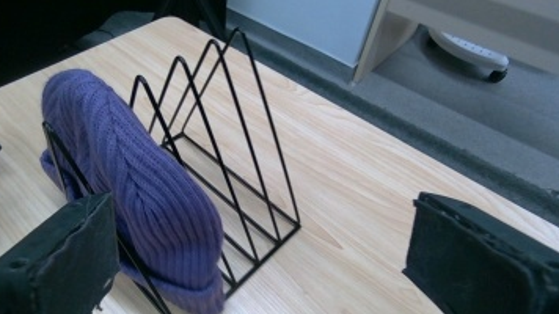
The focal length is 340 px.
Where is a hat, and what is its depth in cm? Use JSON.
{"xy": [137, 186], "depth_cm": 19.9}
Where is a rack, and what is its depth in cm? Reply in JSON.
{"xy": [239, 154], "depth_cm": 41.6}
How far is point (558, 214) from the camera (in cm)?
110.6
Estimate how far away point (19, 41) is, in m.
1.34
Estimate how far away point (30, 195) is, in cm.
37.2
